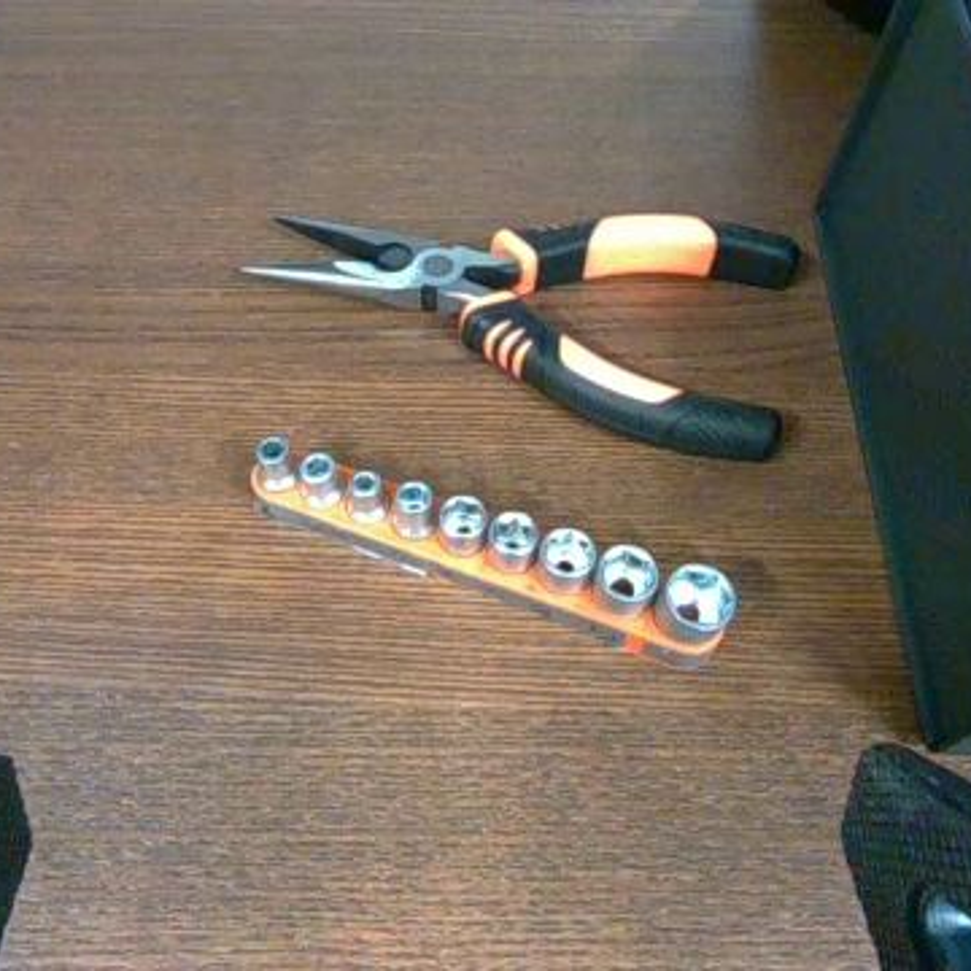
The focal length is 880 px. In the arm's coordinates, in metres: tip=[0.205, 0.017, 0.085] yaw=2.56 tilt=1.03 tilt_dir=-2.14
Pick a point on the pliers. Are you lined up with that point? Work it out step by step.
Pliers: at (405, 271)
Going straight down, the gripper lands at: (444, 918)
Error right in the image ≈ -0.012 m
Error up in the image ≈ 0.174 m
Image right, in the arm's axes = (cos(yaw), sin(yaw)) = (cos(2.56), sin(2.56)) = (-0.836, 0.549)
Image up, in the arm's axes = (-sin(yaw), cos(yaw)) = (-0.549, -0.836)
Move = error right * image right + error up * image up = -0.012 * (-0.836, 0.549) + 0.174 * (-0.549, -0.836) = (-0.085, -0.152) m
Target = tip + move = (0.205, 0.017) + (-0.085, -0.152) = (0.120, -0.135) m
Length of the move = sqrt((-0.085)^2 + (-0.152)^2) = 0.174 m
Lined up (within 0.02 m)? 0.174 >= 0.02, so no
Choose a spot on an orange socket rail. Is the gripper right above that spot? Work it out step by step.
Orange socket rail: at (629, 632)
Going straight down, the gripper lands at: (444, 918)
Error right in the image ≈ 0.043 m
Error up in the image ≈ 0.059 m
Image right, in the arm's axes = (cos(yaw), sin(yaw)) = (cos(2.56), sin(2.56)) = (-0.836, 0.549)
Image up, in the arm's axes = (-sin(yaw), cos(yaw)) = (-0.549, -0.836)
Move = error right * image right + error up * image up = 0.043 * (-0.836, 0.549) + 0.059 * (-0.549, -0.836) = (-0.068, -0.026) m
Target = tip + move = (0.205, 0.017) + (-0.068, -0.026) = (0.137, -0.009) m
Length of the move = sqrt((-0.068)^2 + (-0.026)^2) = 0.073 m
Lined up (within 0.02 m)? 0.073 >= 0.02, so no
